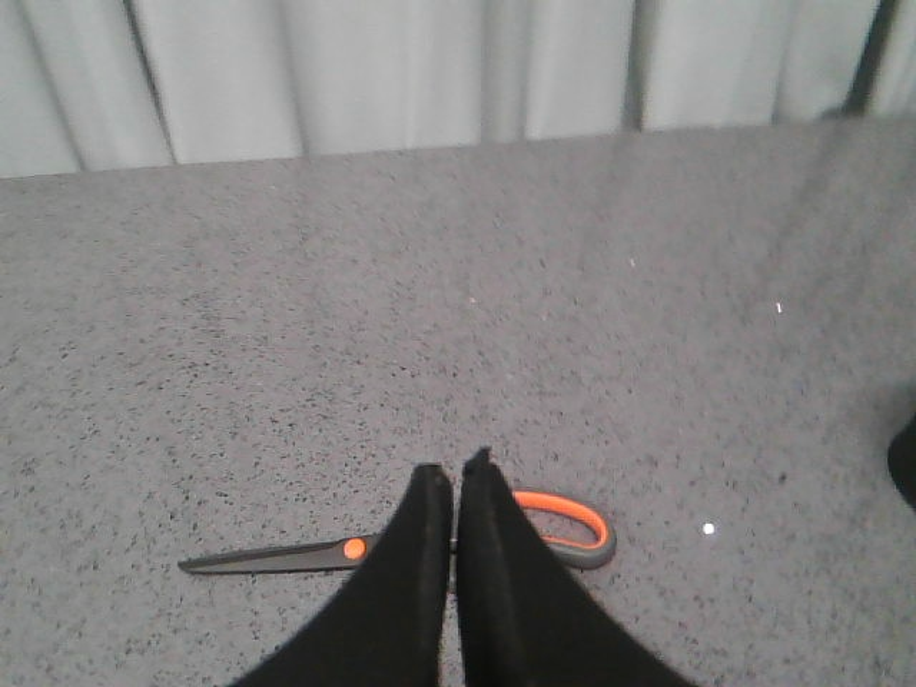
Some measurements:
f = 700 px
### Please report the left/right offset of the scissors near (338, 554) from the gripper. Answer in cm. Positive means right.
-5.3

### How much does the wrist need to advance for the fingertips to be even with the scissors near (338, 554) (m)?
0.172

